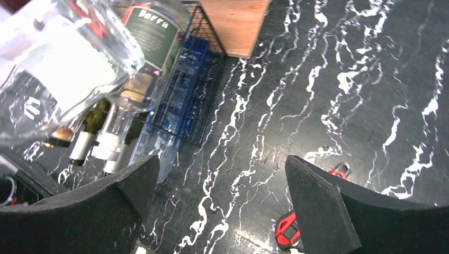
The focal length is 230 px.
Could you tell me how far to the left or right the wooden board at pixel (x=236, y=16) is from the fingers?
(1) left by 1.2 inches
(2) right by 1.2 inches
2

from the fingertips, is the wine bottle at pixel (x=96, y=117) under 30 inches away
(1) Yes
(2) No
1

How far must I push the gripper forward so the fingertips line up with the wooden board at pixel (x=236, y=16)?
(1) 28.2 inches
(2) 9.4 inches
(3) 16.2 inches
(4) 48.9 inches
3

